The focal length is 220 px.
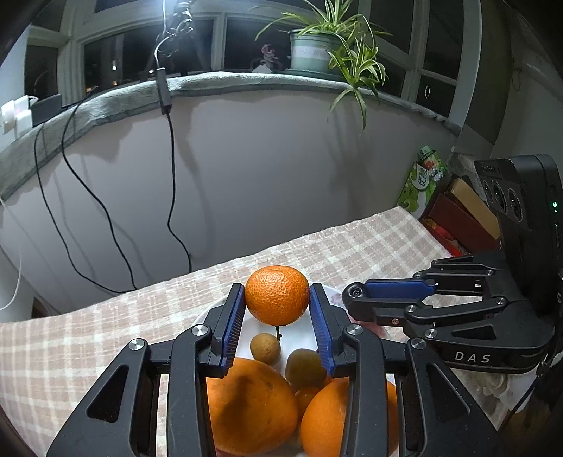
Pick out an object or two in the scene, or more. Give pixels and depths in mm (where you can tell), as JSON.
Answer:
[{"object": "small orange mandarin", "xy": [277, 294], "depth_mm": 107}, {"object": "green carton", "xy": [421, 183], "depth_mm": 626}, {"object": "potted plant", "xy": [324, 46]}]

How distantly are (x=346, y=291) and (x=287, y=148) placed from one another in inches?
12.32

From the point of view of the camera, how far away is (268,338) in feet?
0.52

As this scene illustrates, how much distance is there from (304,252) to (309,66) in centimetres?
38.3

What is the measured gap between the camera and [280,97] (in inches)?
12.25

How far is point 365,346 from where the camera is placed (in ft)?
0.22

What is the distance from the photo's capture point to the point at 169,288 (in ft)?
0.70

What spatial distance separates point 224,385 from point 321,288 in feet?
0.25

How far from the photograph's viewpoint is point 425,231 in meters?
0.32

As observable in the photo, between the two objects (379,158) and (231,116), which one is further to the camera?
(379,158)

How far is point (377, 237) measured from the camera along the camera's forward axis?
0.30 meters

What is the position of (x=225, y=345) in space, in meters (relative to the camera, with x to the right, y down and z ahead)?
(-0.019, 0.042, 0.072)

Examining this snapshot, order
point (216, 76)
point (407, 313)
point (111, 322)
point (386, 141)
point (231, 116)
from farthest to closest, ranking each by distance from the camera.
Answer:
point (386, 141), point (231, 116), point (216, 76), point (111, 322), point (407, 313)

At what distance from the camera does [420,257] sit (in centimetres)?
27.7

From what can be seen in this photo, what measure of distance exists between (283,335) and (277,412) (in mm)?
91

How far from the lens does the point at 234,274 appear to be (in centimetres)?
23.5

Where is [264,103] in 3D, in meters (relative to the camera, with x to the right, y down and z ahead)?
(-0.022, -0.212, 0.307)

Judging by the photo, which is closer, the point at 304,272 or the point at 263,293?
the point at 263,293
